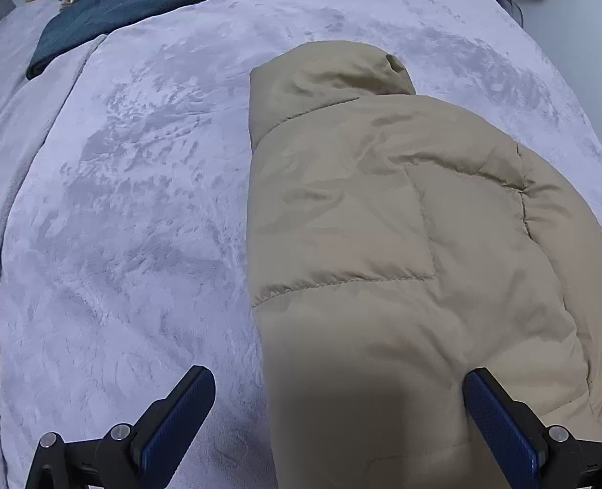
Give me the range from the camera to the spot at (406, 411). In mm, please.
88 mm
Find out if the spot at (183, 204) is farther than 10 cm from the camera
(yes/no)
yes
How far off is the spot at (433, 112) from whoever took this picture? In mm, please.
137 mm
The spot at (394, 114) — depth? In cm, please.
13.8 cm
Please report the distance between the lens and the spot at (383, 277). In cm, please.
10.8 cm
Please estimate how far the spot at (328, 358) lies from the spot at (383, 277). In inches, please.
1.4 in
